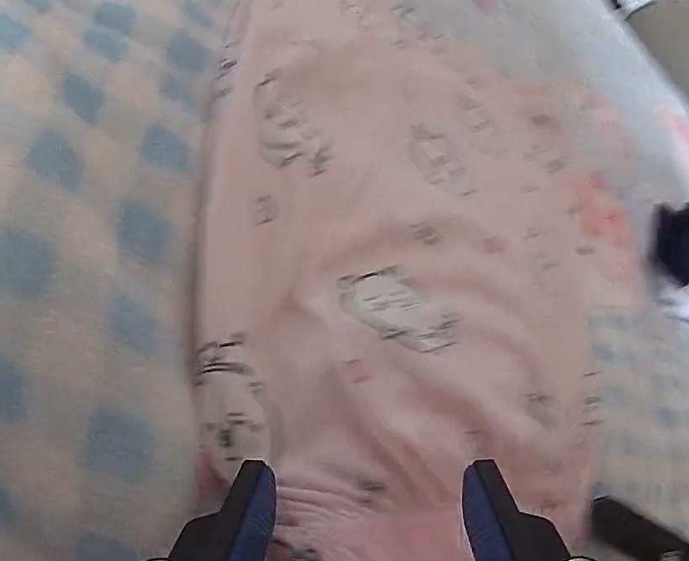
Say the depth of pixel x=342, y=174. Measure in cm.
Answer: 20.1 cm
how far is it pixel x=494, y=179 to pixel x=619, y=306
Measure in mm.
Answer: 150 mm
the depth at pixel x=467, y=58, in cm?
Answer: 39.0 cm
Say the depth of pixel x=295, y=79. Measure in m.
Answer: 0.212 m
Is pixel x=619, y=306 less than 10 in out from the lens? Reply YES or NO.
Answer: NO
